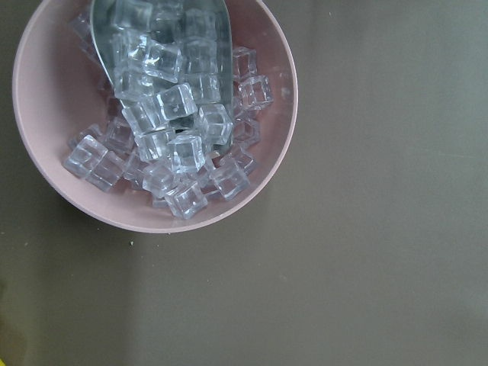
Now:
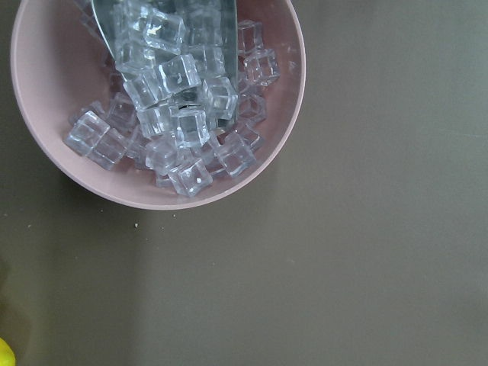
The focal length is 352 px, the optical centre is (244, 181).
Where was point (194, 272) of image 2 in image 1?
[188, 290]
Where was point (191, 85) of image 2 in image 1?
[187, 113]
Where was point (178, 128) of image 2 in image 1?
[175, 153]
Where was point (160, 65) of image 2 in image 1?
[158, 94]
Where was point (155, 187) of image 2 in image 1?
[152, 208]
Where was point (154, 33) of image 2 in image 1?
[152, 63]
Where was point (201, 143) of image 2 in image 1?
[197, 168]
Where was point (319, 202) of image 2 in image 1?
[311, 220]
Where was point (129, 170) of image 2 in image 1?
[125, 191]
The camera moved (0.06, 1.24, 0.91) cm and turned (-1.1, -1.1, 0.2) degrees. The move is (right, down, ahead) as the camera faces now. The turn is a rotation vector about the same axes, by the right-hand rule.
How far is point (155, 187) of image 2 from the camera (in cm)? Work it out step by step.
In image 1: (152, 208)
Lens distortion: small
With the camera's turn undone = (152, 208) rotated by (1.1, 1.1, -0.2) degrees = (159, 201)
Disparity in y = 201 - 187 = 14 px
Pixels from centre = 201 - 181 = 20 px
Depth = (focal length * move down - pixels from centre * move ahead) / disparity = (352 * 1.24 - 20 * 0.91) / 14 = (436.48 - 18.2) / 14 = 418.28 / 14 = 29.9 cm
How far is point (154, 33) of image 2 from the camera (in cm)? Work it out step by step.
In image 1: (152, 63)
Lens distortion: small
With the camera's turn undone = (152, 63) rotated by (1.1, 1.1, -0.2) degrees = (158, 56)
Disparity in y = 56 - 33 = 23 px
Pixels from centre = 56 - 181 = -125 px
Depth = (focal length * move down - pixels from centre * move ahead) / disparity = (352 * 1.24 - (-125) * 0.91) / 23 = (436.48 - (-113.75)) / 23 = 550.23 / 23 = 23.9 cm
